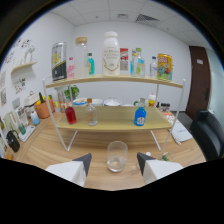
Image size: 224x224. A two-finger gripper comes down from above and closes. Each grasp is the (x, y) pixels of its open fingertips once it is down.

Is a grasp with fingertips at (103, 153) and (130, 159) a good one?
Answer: Yes

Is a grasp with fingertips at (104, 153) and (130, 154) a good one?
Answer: Yes

